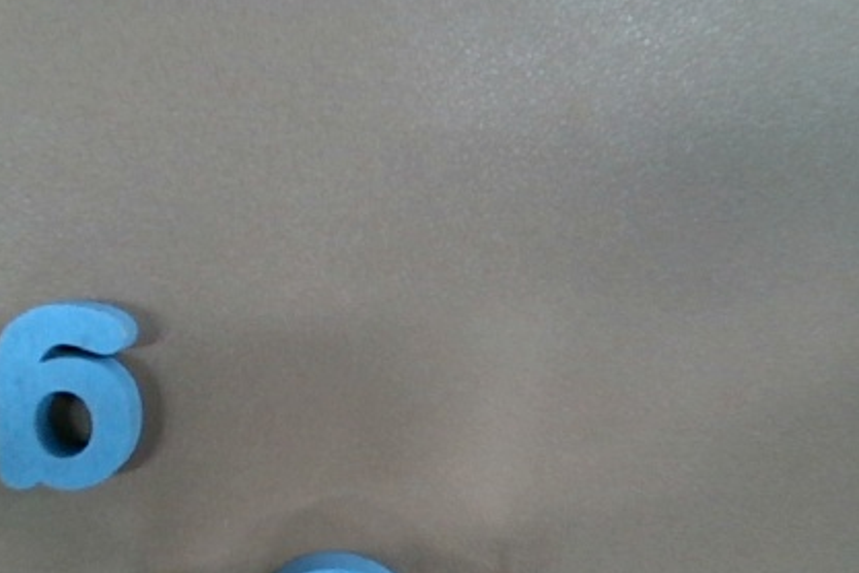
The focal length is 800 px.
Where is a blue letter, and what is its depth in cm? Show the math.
Location: (44, 351)
Opposite edges: (61, 304), (71, 489)
Apparent size = sqrt((71 - 61)^2 + (489 - 304)^2) = 185 px
Actual size: about 3.2 cm
Distance = focal length * actual size / apparent size = 800 * 3.2 / 185 = 13.8 cm
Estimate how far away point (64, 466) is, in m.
0.138
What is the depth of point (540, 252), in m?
0.146
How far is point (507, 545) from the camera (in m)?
0.153
